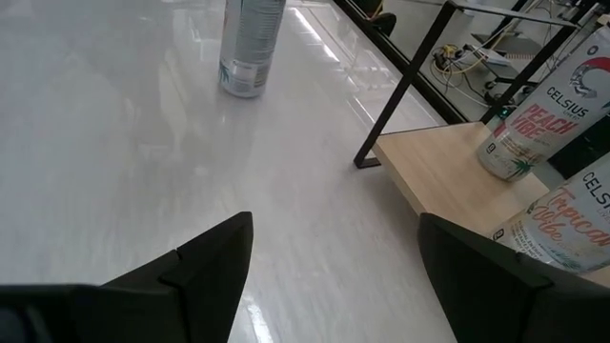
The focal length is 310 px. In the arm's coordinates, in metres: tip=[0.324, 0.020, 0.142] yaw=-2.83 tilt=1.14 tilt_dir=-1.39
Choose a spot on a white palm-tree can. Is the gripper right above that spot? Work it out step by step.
White palm-tree can: pixel (566, 105)
Going straight down, the gripper lands at: (265, 342)
Gap right in the picture: about 0.229 m
Gap up in the picture: about 0.171 m
Picture right, in the arm's axes = (cos(yaw), sin(yaw)) = (cos(-2.83), sin(-2.83)) = (-0.952, -0.307)
Picture up, in the arm's axes = (-sin(yaw), cos(yaw)) = (0.307, -0.952)
Move = gap right * picture right + gap up * picture up = 0.229 * (-0.952, -0.307) + 0.171 * (0.307, -0.952) = (-0.166, -0.233) m
New position = tip + move = (0.324, 0.020) + (-0.166, -0.233) = (0.158, -0.213) m
Distance to move = sqrt((-0.166)^2 + (-0.233)^2) = 0.286 m
Lined up (within 0.02 m)? 0.286 >= 0.02, so no
